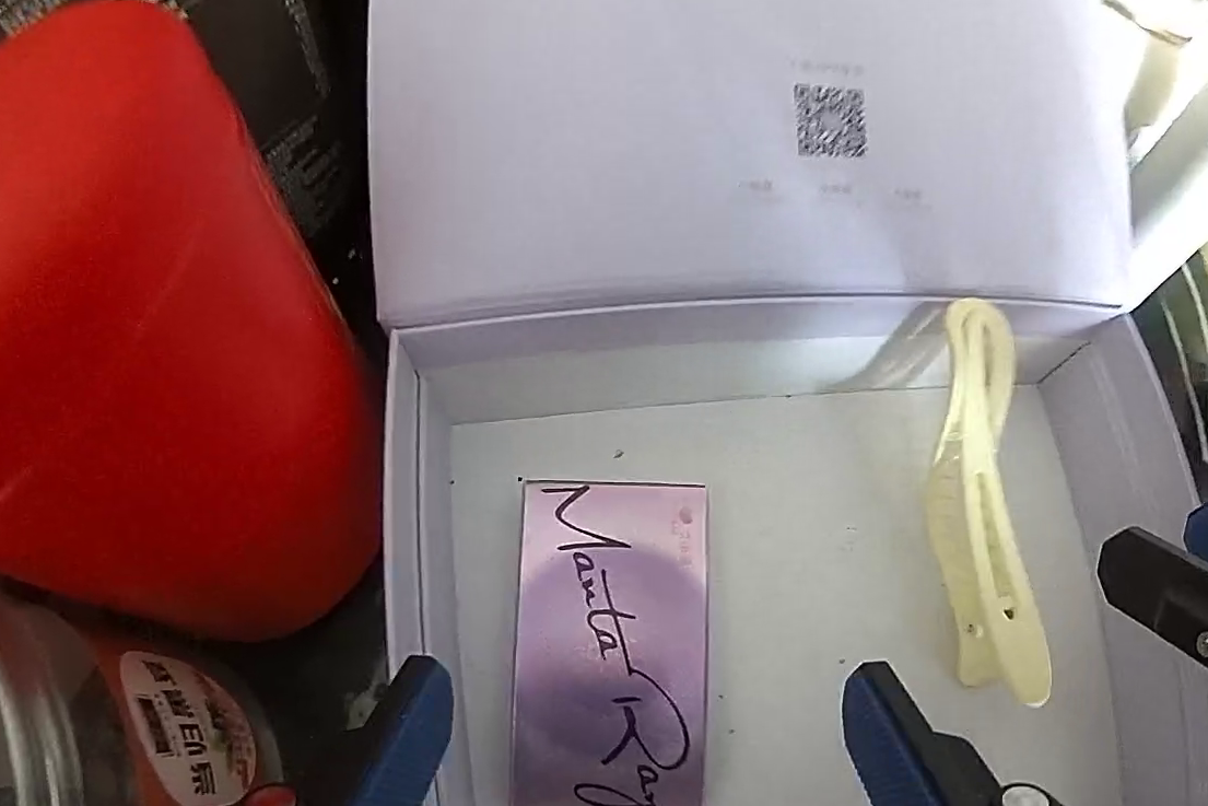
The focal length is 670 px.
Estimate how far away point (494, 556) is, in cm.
18.9
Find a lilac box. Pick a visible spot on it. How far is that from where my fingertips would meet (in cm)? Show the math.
Where the fingertips would meet: pixel (639, 664), depth ≈ 13.1 cm
Lilac box: pixel (610, 586), depth ≈ 17.3 cm
Ahead = object depth - fingertip depth = 17.3 - 13.1 = 4.2 cm
Right of the fingertips ≈ -0.7 cm
Down from the fingertips ≈ -1.0 cm
Straight-line distance = sqrt(ahead^2 + right^2 + down^2) = sqrt(4.2^2 + (-0.7)^2 + (-1.0)^2) = 4.4 cm
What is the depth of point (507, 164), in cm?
14.0
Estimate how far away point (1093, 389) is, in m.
0.192
